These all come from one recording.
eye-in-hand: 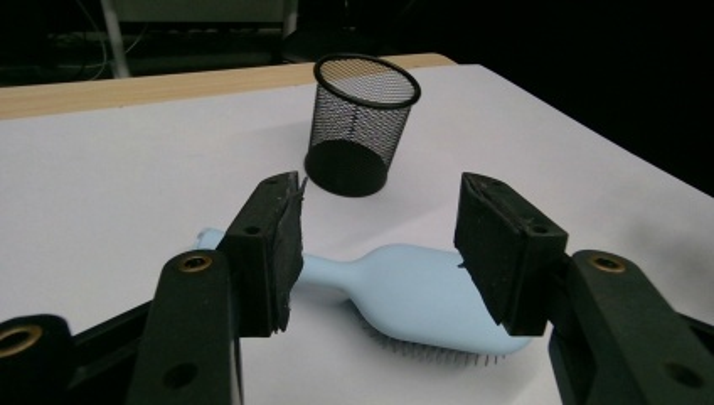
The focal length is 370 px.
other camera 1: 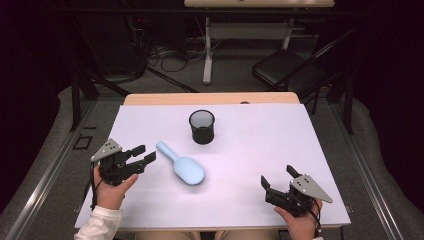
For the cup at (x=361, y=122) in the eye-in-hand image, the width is 75 mm.
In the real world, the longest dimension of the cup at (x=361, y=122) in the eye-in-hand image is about 126 mm.
